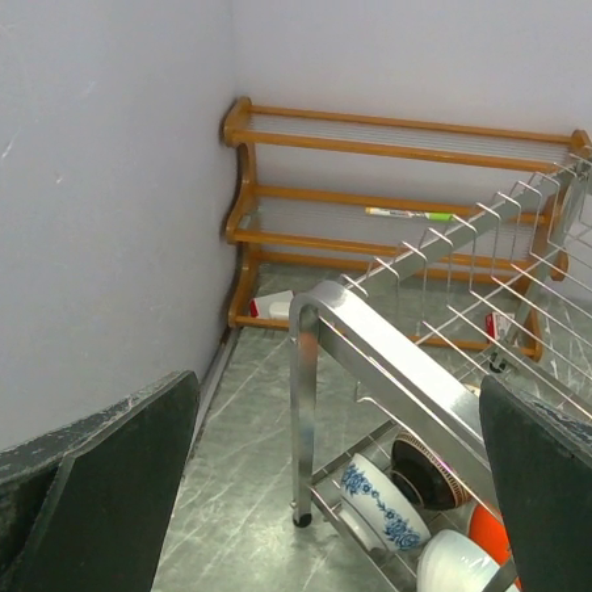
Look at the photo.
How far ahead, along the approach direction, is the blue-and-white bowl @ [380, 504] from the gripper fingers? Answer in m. 0.103
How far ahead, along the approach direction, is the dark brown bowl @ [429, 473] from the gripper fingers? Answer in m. 0.146
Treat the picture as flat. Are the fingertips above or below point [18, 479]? above
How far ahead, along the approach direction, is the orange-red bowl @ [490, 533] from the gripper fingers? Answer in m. 0.088
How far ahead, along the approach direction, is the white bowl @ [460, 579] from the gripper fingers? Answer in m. 0.037
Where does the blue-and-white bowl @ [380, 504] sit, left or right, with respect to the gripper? right
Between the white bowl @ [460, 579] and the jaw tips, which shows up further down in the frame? the white bowl @ [460, 579]
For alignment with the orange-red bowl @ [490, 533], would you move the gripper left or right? right
